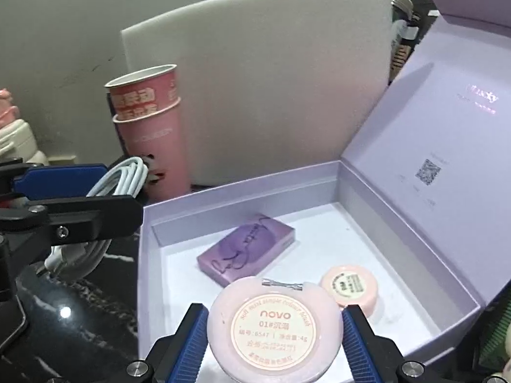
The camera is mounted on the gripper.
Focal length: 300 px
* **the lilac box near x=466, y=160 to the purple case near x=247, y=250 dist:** 8.3 inches.
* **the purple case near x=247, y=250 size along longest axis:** 3.6 inches.
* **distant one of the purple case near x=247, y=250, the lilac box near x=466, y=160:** The purple case.
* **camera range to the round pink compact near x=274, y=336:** 4.4 inches.
